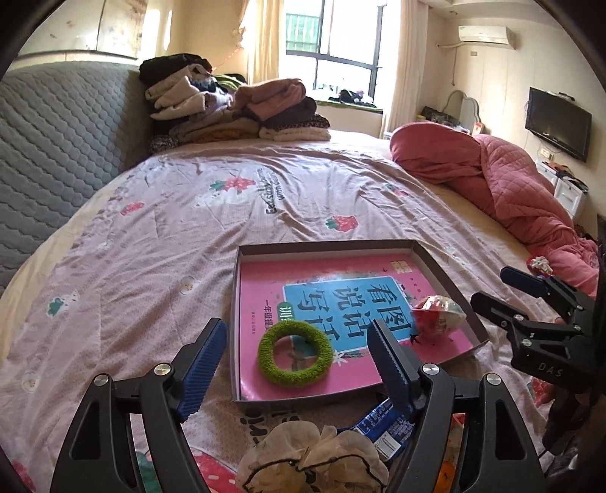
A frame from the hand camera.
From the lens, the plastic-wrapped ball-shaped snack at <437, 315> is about 0.228 m away.
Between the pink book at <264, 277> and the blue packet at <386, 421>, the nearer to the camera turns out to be the blue packet.
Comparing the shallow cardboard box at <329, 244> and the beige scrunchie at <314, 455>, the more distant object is the shallow cardboard box.
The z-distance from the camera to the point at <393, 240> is 0.377 m.
